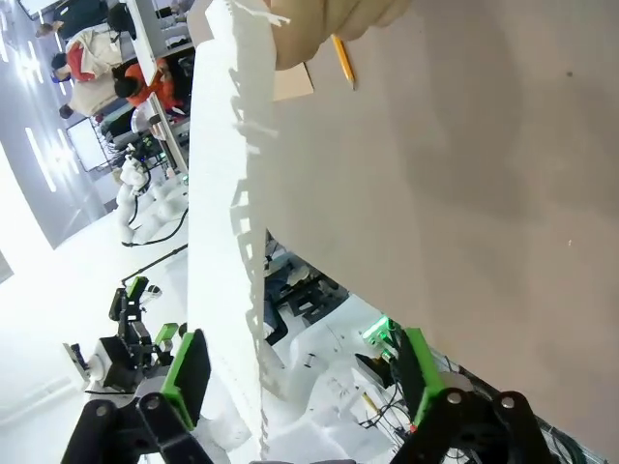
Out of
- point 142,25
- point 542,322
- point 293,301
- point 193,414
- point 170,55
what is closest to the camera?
point 193,414

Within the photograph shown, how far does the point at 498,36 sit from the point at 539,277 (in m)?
0.18

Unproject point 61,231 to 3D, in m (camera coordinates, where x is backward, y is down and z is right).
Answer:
(-3.717, -0.127, -3.170)

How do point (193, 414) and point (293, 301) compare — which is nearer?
point (193, 414)

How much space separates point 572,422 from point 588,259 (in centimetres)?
19.7

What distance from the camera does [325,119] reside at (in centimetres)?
40.1

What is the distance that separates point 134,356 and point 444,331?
0.43 meters

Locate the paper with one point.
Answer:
[227, 194]

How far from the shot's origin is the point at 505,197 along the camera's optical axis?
0.23 m

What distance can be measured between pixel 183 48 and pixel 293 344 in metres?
1.64

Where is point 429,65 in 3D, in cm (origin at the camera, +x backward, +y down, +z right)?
(-23.0, -13.2, 9.0)

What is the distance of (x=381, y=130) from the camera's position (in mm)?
324

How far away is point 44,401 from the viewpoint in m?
3.11

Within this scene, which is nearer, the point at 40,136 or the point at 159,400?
the point at 159,400

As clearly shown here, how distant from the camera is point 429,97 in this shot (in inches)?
9.80

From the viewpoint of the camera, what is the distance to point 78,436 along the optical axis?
0.07 metres

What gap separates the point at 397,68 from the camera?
10.26 inches

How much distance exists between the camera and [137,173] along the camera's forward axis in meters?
2.08
